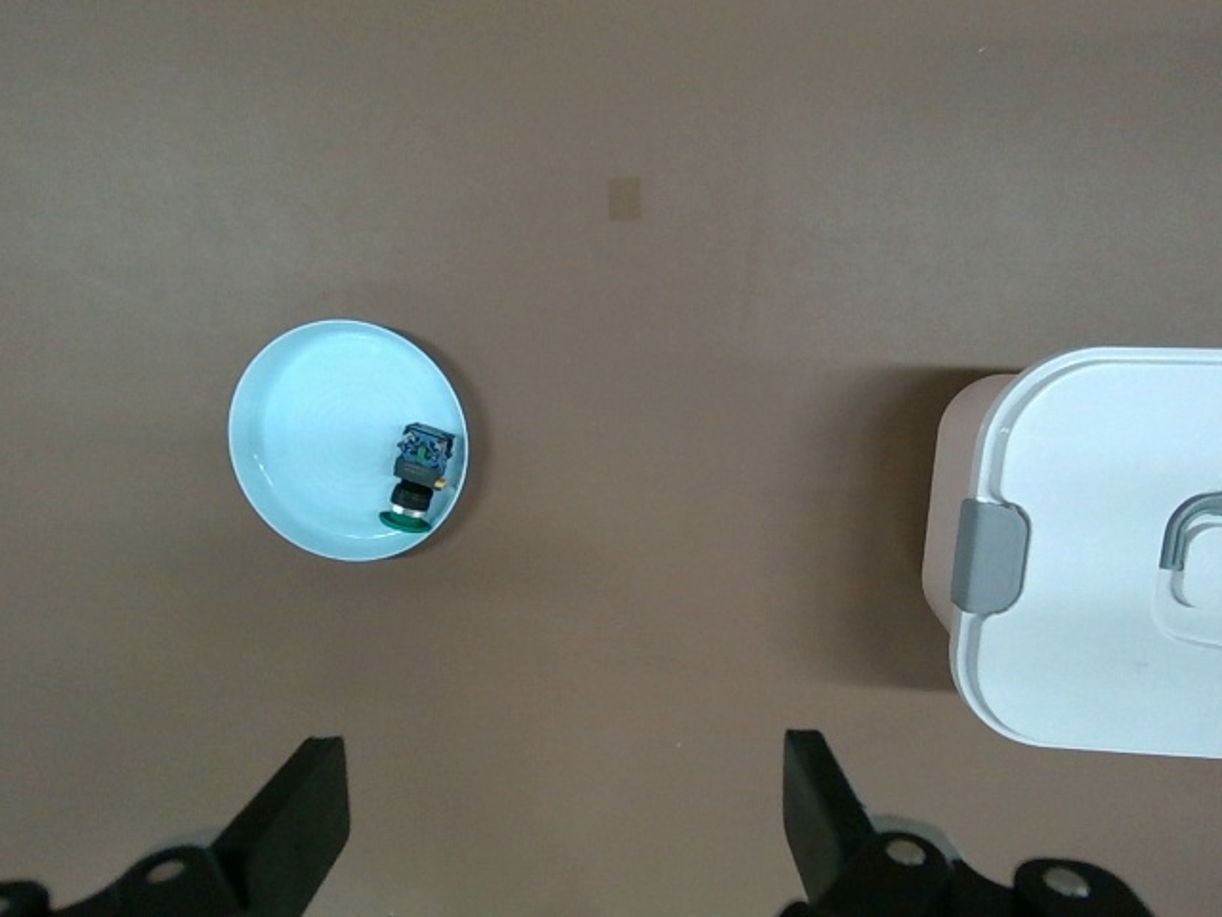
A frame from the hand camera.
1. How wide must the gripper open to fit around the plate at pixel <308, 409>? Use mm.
187 millimeters.
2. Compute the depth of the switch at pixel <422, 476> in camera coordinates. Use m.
0.547 meters.
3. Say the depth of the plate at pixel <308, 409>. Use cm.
57.4 centimeters.
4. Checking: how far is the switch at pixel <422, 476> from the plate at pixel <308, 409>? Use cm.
11.3 centimeters.
